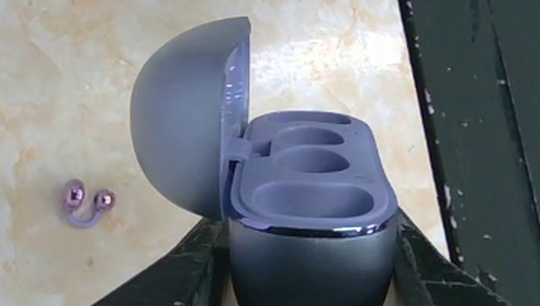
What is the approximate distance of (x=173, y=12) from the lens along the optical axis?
1.374 feet

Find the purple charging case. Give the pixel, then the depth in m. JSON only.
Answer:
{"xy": [310, 227], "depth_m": 0.093}

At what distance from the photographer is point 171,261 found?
112 mm

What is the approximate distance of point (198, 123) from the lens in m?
0.099

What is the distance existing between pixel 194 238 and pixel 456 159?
340 millimetres

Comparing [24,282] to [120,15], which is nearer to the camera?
[24,282]

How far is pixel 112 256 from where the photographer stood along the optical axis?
387 millimetres

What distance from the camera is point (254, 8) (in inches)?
16.92

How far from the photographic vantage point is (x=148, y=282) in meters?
0.101

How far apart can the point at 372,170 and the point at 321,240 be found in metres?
0.024

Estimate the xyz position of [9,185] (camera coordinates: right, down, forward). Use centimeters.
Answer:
(-14.8, 1.8, 38.3)

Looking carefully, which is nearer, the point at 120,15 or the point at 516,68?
the point at 120,15

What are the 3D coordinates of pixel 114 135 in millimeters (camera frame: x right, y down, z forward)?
(-93, -11, 399)

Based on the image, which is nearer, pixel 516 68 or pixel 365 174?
pixel 365 174

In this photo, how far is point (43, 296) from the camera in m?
0.376

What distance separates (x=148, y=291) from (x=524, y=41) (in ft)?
1.389

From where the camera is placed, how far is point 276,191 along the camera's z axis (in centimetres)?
10.2

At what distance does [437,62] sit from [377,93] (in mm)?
50
